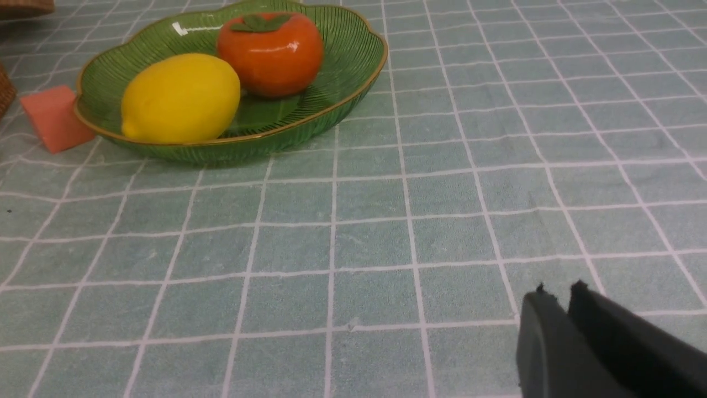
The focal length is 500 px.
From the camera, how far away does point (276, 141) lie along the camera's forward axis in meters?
0.340

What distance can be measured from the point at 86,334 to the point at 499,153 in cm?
27.9

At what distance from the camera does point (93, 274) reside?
297mm

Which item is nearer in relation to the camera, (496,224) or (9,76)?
(496,224)

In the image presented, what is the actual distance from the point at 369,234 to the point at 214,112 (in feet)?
0.466

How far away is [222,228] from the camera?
1.044ft

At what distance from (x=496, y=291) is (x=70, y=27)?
597mm

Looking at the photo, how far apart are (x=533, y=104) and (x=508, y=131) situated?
44 millimetres

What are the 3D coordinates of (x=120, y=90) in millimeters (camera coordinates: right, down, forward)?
(-212, -102, 437)

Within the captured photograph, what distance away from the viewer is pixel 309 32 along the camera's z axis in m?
0.400

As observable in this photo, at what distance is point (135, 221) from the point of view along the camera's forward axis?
32.9 centimetres

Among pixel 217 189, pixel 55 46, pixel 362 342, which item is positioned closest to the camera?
pixel 362 342

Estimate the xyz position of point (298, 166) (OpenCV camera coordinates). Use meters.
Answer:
(-0.047, -0.030, 0.360)

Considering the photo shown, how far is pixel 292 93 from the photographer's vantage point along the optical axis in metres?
0.420

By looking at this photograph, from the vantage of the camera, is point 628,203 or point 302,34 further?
point 302,34

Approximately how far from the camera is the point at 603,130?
0.366 meters

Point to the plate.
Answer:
(353, 83)

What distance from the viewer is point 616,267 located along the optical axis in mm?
274
